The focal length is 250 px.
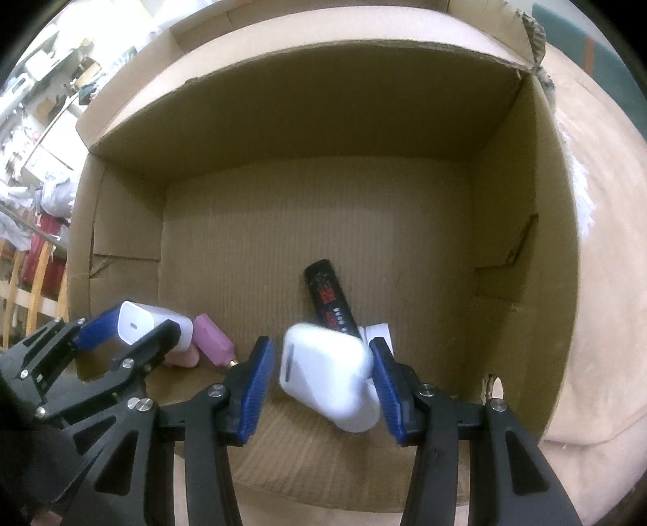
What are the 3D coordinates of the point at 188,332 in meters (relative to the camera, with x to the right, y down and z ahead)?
(-0.099, 0.038, 0.162)

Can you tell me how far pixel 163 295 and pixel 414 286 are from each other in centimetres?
22.0

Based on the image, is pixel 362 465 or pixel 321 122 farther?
pixel 321 122

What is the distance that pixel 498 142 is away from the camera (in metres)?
0.09

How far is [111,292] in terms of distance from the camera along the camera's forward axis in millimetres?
153

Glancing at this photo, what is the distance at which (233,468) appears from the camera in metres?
0.09

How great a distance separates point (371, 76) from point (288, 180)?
0.354 ft

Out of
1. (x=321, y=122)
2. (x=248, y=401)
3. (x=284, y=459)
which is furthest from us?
(x=321, y=122)

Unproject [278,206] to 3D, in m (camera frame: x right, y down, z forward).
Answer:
(-0.032, -0.055, 0.178)

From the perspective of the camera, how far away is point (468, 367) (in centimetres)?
13.8

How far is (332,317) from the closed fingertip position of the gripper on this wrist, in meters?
0.02

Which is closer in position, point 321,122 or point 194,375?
point 321,122

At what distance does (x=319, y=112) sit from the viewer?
0.368 feet

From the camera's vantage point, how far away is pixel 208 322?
0.18 meters

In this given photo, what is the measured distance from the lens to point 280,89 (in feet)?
0.30

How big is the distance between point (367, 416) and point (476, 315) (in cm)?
9.3

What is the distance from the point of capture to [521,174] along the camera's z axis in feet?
0.26

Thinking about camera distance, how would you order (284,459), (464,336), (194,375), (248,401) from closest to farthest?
(248,401) < (284,459) < (464,336) < (194,375)

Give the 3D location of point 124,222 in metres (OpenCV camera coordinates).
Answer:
(-0.170, -0.050, 0.160)

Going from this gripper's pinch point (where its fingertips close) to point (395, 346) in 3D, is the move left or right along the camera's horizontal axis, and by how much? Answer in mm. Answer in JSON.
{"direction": "right", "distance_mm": 48}

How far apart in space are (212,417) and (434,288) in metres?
0.14

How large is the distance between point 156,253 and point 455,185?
263 millimetres

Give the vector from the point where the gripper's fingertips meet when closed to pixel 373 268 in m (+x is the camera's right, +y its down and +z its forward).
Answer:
(0.033, -0.044, 0.033)

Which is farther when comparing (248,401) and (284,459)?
(284,459)

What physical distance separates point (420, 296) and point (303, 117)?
13.2 cm

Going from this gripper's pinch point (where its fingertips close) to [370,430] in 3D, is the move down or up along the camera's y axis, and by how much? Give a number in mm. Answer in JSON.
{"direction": "down", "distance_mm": 49}

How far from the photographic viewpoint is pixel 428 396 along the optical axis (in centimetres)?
7.0
